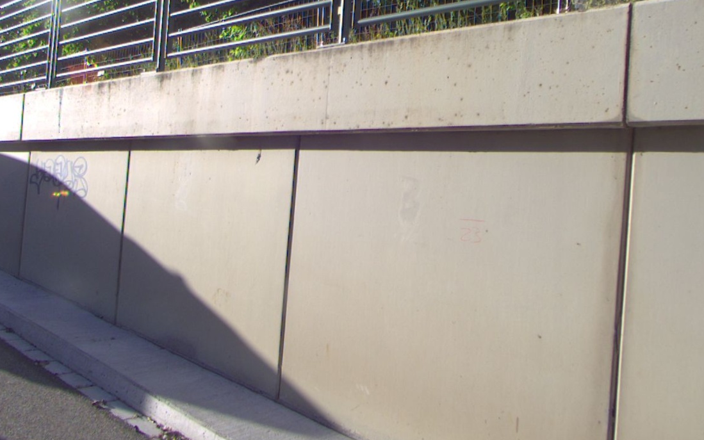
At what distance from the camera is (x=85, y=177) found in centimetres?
575

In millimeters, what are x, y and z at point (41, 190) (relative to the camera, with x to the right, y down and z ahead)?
(-3147, -289, 6311)

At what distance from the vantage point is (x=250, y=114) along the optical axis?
163 inches

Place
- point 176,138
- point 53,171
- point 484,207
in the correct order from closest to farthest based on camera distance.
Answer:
point 484,207 < point 176,138 < point 53,171

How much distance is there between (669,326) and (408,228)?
4.39 ft

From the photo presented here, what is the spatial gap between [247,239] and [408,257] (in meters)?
1.29

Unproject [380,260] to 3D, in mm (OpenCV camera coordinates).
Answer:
(158, 213, 3541)

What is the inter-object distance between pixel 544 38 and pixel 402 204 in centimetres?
110

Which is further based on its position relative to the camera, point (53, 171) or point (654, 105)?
point (53, 171)

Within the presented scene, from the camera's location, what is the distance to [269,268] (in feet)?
13.5

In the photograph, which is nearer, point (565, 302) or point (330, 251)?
point (565, 302)

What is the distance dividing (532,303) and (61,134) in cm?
476

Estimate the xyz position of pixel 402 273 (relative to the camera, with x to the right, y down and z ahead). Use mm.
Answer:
(272, 277, 3468)

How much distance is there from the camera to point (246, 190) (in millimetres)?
4299

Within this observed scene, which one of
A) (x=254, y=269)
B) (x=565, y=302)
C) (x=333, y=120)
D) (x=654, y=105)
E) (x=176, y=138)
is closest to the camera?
(x=654, y=105)

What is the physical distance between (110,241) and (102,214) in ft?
0.97

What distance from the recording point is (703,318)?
256 cm

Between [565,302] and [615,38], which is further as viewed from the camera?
[565,302]

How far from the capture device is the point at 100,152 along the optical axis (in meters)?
5.60

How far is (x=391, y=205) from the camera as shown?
3.51m

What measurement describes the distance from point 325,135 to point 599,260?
1.69 metres

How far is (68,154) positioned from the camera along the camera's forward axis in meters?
5.99

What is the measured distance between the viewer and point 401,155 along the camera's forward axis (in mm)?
3487
